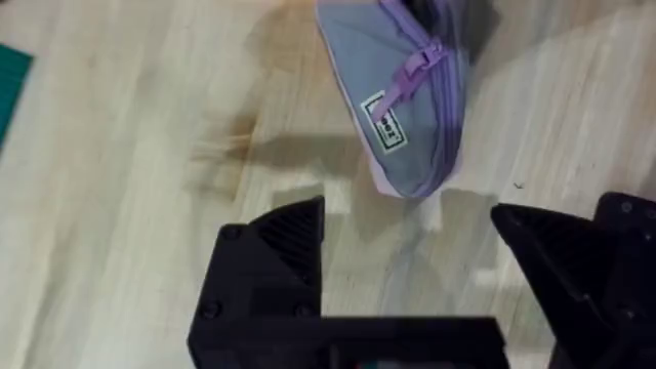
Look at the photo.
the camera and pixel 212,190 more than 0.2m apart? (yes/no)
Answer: Yes
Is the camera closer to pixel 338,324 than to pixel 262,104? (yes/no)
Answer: Yes
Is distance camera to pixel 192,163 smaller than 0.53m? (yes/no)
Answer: Yes
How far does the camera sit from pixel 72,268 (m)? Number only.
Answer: 0.316
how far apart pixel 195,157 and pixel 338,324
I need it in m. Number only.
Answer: 0.243
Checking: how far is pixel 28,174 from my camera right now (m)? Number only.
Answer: 0.316
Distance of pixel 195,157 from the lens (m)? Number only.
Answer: 0.312
